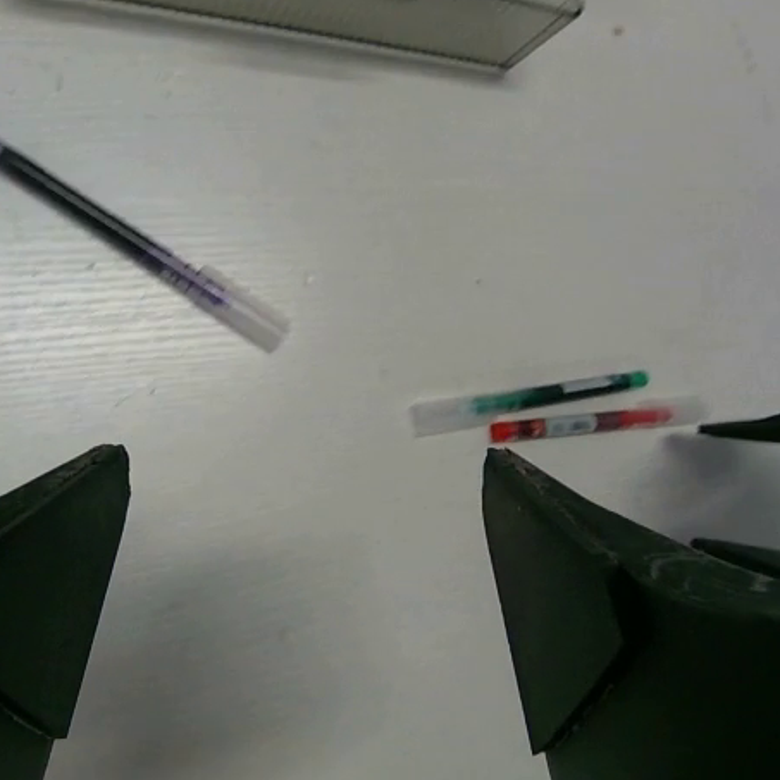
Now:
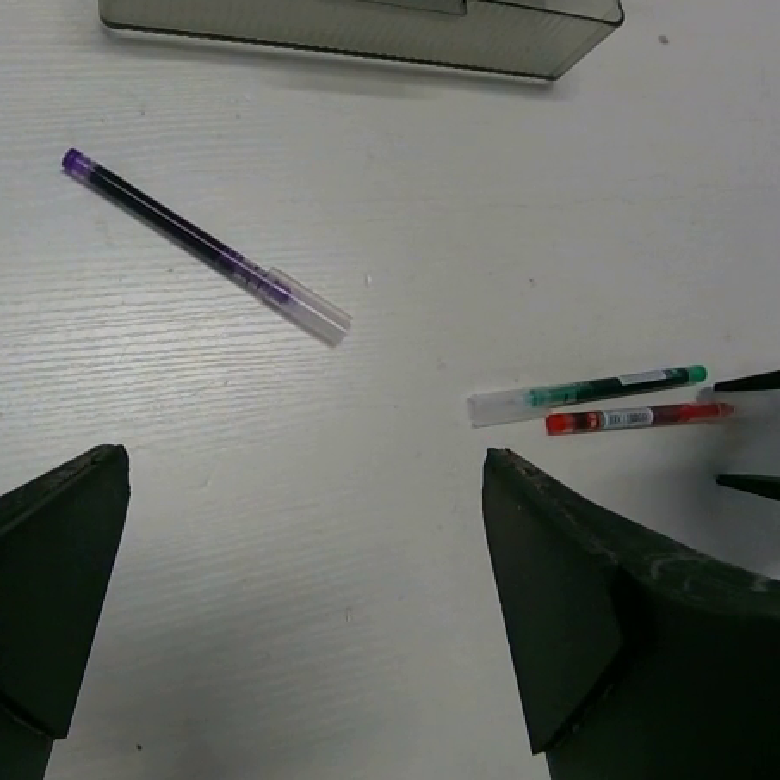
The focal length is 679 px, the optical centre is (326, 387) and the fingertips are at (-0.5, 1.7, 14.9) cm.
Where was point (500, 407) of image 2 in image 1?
[444, 415]
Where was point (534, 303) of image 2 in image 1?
[481, 307]
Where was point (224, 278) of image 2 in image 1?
[151, 276]
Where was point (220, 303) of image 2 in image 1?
[146, 304]
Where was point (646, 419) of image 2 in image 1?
[589, 426]
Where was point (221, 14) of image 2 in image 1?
out of view
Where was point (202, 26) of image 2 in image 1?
out of view
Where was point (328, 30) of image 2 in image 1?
[269, 3]
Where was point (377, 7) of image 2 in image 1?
out of view
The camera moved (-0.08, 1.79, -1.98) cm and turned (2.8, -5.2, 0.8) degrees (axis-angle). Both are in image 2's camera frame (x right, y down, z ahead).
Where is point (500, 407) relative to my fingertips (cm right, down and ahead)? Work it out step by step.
Same point in image 1: (444, 415)
Lens distortion: small
With the camera's turn undone = (444, 415) rotated by (-2.8, 5.2, -0.8) degrees = (510, 447)
Parallax in y = 447 - 407 = 40 px
Pixels from centre = 447 - 387 = 60 px
Depth = (focal length * move down - pixels from centre * move ahead) / parallax = (679 * 1.79 - 60 * (-1.98)) / 40 = (1215.41 - (-118.8)) / 40 = 1334.21 / 40 = 33.4 cm
Right of the camera = (x - centre x) * depth / focal length = (500 - 326) * 33.4 / 679 = 8.6 cm
Down from the camera = (y - centre y) * depth / focal length = (407 - 387) * 33.4 / 679 = 1.0 cm
Offset = (right, down, depth) - fingertips = (8.6, 1.0, 33.4) - (-0.5, 1.7, 14.9) = (9.1, -0.7, 18.5) cm
Is that point where the fingertips would close? no
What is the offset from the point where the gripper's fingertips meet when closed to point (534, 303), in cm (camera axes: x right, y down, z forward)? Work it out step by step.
Same point in image 1: (481, 307)
Lens distortion: small
With the camera's turn undone = (481, 307) rotated by (-2.8, 5.2, -0.8) degrees = (546, 336)
Parallax in y = 336 - 303 = 33 px
Pixels from centre = 336 - 387 = -51 px
Depth = (focal length * move down - pixels from centre * move ahead) / parallax = (679 * 1.79 - (-51) * (-1.98)) / 33 = (1215.41 - 100.98) / 33 = 1114.43 / 33 = 33.8 cm
Right of the camera = (x - centre x) * depth / focal length = (534 - 326) * 33.8 / 679 = 10.4 cm
Down from the camera = (y - centre y) * depth / focal length = (303 - 387) * 33.8 / 679 = -4.2 cm
Offset = (right, down, depth) - fingertips = (10.4, -4.2, 33.8) - (-0.5, 1.7, 14.9) = (10.9, -5.9, 18.9) cm
Is that point where the fingertips would close? no
